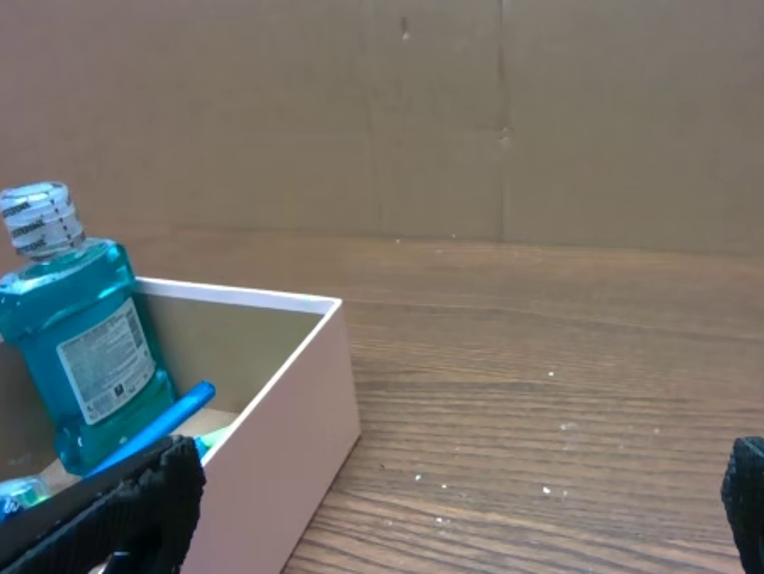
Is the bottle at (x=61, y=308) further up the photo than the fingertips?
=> Yes.
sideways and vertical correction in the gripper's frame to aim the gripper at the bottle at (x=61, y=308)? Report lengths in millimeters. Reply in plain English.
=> The gripper should go 210 millimeters to the left and 69 millimeters down.
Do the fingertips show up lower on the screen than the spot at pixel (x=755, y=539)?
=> No.
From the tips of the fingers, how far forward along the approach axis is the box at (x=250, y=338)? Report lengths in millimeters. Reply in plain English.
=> Something like 224 millimeters.
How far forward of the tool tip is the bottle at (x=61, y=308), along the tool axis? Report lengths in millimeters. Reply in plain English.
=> Around 181 millimeters forward.
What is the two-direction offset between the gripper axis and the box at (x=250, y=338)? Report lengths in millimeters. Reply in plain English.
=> The sideways and vertical offset from the gripper's axis to the box at (x=250, y=338) is 131 millimeters to the left and 114 millimeters down.
